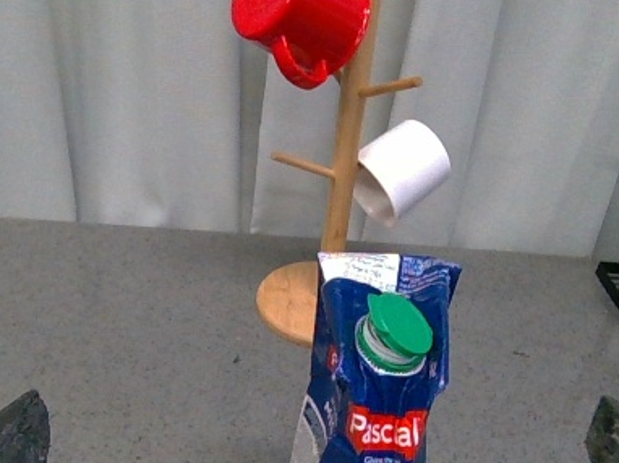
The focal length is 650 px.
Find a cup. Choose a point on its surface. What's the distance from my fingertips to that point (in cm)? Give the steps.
Where the fingertips would meet: at (319, 415), depth ≈ 10.2 cm
Cup: at (404, 165), depth ≈ 52.5 cm
Ahead = object depth - fingertip depth = 52.5 - 10.2 = 42.3 cm
Right of the fingertips ≈ 11.2 cm
Down from the fingertips ≈ -12.6 cm
Straight-line distance = √(ahead² + right² + down²) = √(42.3² + 11.2² + (-12.6)²) = 45.5 cm
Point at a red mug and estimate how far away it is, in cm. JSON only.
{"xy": [298, 8], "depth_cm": 41.0}
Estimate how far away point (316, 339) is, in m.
0.328
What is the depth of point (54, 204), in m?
0.724
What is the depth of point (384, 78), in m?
0.629
